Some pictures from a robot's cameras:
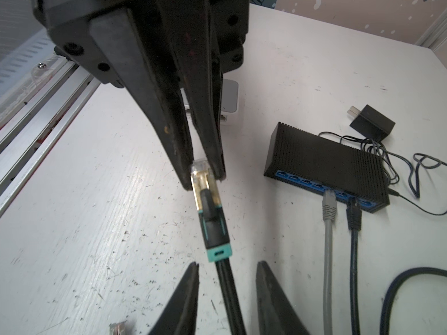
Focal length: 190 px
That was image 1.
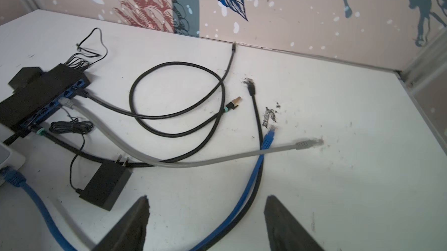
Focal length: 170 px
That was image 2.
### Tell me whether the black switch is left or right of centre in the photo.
left

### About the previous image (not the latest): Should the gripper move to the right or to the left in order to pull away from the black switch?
left

